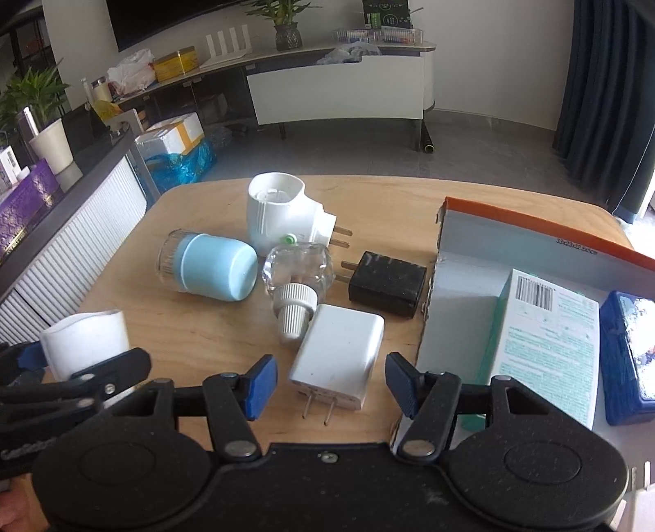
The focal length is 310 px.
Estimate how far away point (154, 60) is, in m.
0.996
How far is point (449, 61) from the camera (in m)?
1.002
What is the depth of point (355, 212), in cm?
26.3
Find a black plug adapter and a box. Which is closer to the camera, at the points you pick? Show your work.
Black plug adapter: pixel (383, 283), depth ≈ 18.5 cm
Box: pixel (180, 61), depth ≈ 97.5 cm
Compare the depths: 18.5 < 97.5
Closer to the camera: black plug adapter
